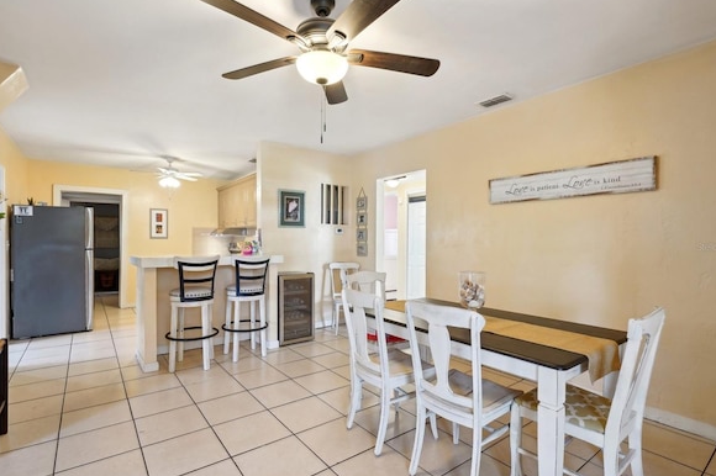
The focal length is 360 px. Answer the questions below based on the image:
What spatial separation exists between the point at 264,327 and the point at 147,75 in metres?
2.46

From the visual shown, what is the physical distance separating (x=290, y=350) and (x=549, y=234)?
9.23ft

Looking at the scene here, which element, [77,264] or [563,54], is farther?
[77,264]

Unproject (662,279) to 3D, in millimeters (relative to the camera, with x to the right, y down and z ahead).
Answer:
(2046, 282, 2491)

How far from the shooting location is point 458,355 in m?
1.83

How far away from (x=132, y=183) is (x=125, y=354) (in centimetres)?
351

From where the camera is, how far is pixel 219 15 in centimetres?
198

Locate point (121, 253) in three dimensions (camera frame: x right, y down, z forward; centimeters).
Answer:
(-402, 27, 595)

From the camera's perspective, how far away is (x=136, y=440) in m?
2.13

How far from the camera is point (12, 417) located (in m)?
2.37

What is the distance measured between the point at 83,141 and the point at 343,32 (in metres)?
4.25

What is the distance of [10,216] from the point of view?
427 cm

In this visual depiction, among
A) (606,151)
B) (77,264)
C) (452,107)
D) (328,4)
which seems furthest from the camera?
(77,264)

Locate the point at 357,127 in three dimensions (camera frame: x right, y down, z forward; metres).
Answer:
(-0.01, -1.21, 3.98)

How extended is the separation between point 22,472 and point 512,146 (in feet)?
13.4

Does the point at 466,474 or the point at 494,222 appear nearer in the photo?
the point at 466,474

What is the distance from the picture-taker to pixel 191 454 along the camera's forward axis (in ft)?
6.59

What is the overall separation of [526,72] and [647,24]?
0.70 meters

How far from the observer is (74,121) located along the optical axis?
3.65m

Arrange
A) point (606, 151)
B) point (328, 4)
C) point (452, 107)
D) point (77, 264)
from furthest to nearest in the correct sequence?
point (77, 264), point (452, 107), point (606, 151), point (328, 4)

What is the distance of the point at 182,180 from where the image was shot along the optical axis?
660 centimetres

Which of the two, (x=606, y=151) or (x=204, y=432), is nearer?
(x=204, y=432)

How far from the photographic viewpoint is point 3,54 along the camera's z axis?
2.34 m
